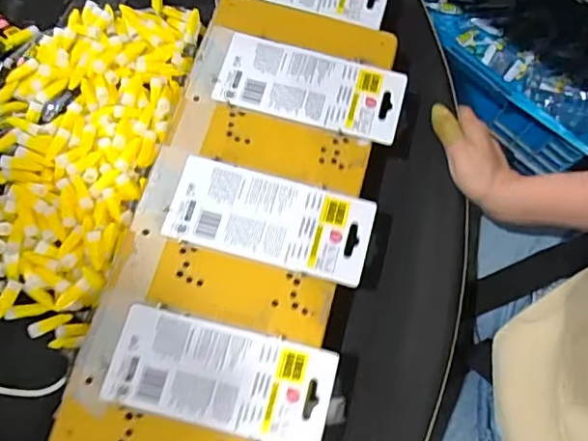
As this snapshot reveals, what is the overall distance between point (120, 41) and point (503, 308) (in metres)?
0.441

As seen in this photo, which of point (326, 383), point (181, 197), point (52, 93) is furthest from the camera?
point (52, 93)

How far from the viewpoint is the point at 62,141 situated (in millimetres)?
474

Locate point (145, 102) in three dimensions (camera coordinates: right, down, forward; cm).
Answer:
(-13.4, -10.6, 49.2)

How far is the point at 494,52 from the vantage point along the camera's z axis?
87.5cm

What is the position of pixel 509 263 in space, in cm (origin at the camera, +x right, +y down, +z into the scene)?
(20.7, 4.2, 51.8)

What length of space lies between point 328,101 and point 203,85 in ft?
0.359

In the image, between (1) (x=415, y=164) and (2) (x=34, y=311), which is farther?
(1) (x=415, y=164)

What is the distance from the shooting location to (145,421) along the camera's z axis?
393 millimetres

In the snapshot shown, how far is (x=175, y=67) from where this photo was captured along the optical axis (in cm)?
50.2

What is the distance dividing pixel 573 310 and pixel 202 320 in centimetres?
25.2

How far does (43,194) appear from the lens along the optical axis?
46.2cm

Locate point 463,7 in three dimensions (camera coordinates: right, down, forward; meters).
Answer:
(0.284, -0.357, 0.892)

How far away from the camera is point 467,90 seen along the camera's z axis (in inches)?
30.98

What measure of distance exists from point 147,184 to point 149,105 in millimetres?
85

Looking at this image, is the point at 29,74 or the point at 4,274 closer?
the point at 4,274

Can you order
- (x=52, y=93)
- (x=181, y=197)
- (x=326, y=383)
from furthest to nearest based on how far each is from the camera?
1. (x=52, y=93)
2. (x=181, y=197)
3. (x=326, y=383)

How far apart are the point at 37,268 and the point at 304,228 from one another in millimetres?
218

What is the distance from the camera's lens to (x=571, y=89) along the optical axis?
0.844 metres

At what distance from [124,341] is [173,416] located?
66 millimetres

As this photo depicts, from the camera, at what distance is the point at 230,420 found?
15.41 inches

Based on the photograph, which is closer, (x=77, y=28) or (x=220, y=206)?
(x=220, y=206)

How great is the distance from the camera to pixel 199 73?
0.474 metres
